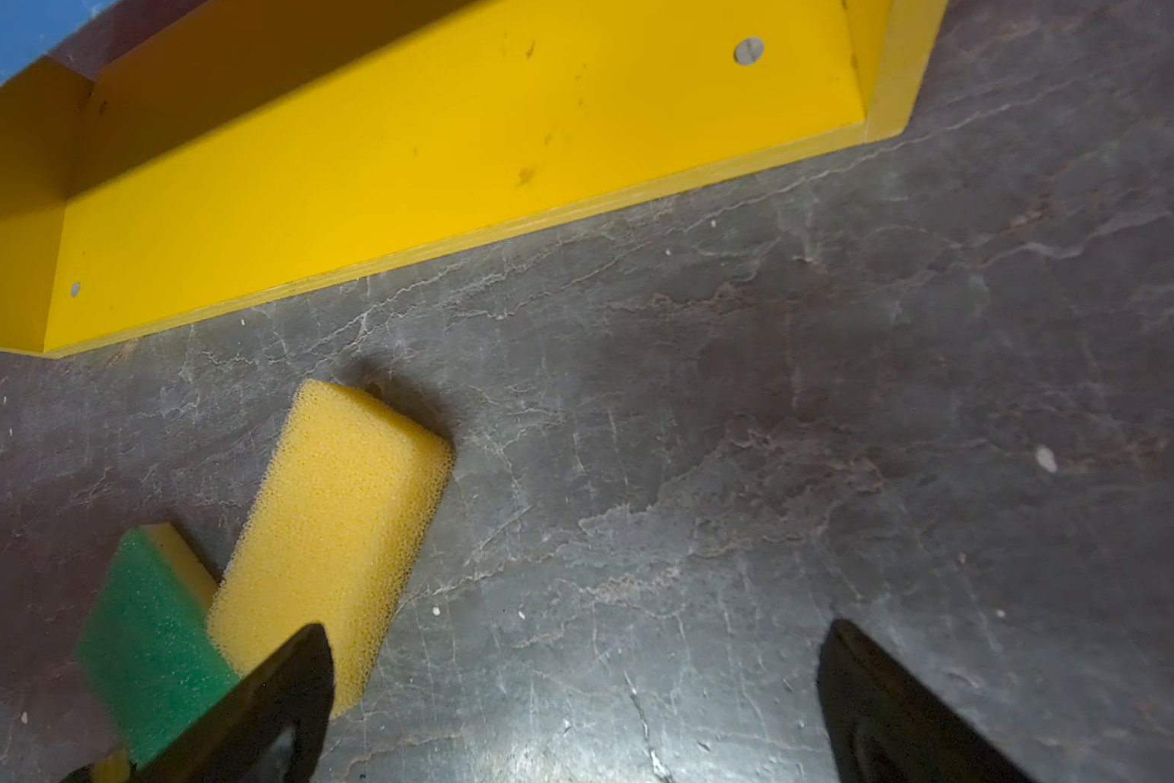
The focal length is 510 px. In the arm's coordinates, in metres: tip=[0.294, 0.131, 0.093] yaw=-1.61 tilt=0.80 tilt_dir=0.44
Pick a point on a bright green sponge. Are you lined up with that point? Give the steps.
Bright green sponge: pixel (155, 669)
Spot straight below the gripper: (677, 589)
Error right in the image ≈ -0.236 m
Error up in the image ≈ -0.048 m
Image right, in the arm's axes = (cos(yaw), sin(yaw)) = (cos(-1.61), sin(-1.61)) = (-0.039, -0.999)
Image up, in the arm's axes = (-sin(yaw), cos(yaw)) = (0.999, -0.039)
Move = error right × image right + error up × image up = -0.236 × (-0.039, -0.999) + (-0.048) × (0.999, -0.039) = (-0.039, 0.238) m
Target = tip + move = (0.294, 0.131) + (-0.039, 0.238) = (0.255, 0.369) m
Length of the move = √((-0.039)² + 0.238²) = 0.241 m
Lined up (within 0.02 m)? 0.241 ≥ 0.02, so no
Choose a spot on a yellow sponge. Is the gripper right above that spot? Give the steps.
Yellow sponge: pixel (357, 474)
Spot straight below the gripper: (677, 589)
Error right in the image ≈ -0.115 m
Error up in the image ≈ 0.034 m
Image right, in the arm's axes = (cos(yaw), sin(yaw)) = (cos(-1.61), sin(-1.61)) = (-0.039, -0.999)
Image up, in the arm's axes = (-sin(yaw), cos(yaw)) = (0.999, -0.039)
Move = error right × image right + error up × image up = -0.115 × (-0.039, -0.999) + 0.034 × (0.999, -0.039) = (0.038, 0.114) m
Target = tip + move = (0.294, 0.131) + (0.038, 0.114) = (0.332, 0.245) m
Length of the move = √(0.038² + 0.114²) = 0.120 m
Lined up (within 0.02 m)? 0.120 ≥ 0.02, so no
